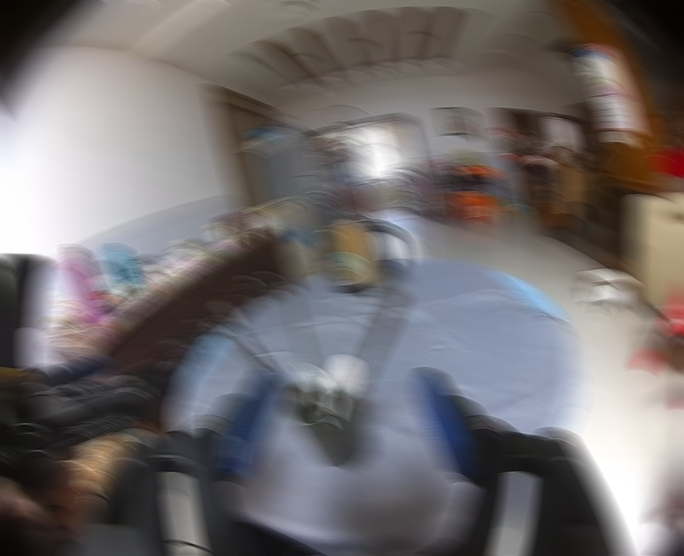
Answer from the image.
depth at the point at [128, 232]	45.7 in
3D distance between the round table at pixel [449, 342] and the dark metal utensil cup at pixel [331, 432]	11.8 in
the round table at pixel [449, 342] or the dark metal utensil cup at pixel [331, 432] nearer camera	the dark metal utensil cup
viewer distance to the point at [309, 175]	110.8 in
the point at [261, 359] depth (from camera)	10.6 in
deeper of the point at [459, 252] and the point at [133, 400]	the point at [459, 252]
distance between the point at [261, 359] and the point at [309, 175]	118.0 in
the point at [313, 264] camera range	106.0 in
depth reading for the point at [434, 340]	18.5 in
